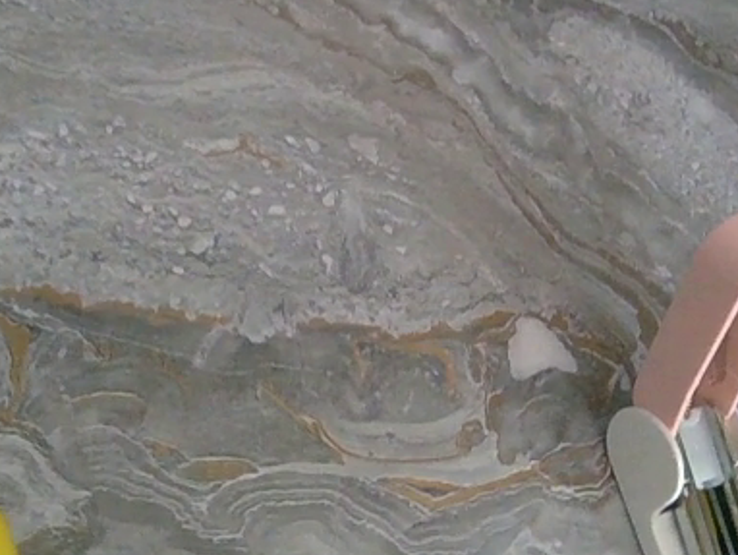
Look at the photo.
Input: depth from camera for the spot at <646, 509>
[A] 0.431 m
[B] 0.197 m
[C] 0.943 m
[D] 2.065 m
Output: B
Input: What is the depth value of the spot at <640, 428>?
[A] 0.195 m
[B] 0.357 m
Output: A
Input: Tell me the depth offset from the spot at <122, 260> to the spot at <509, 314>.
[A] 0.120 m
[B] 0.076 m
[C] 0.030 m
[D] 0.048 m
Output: C
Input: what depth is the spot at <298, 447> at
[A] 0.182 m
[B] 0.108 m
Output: A
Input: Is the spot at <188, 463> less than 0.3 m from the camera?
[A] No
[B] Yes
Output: B
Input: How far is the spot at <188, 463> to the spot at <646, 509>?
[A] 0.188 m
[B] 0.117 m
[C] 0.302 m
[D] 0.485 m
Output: B
